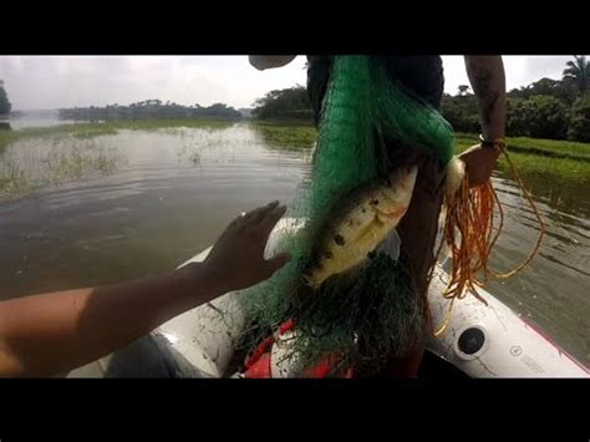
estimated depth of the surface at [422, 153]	1.78 m
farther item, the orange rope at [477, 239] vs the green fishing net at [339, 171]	the orange rope
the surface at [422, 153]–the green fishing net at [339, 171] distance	0.21 m
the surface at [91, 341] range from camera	1.31 m
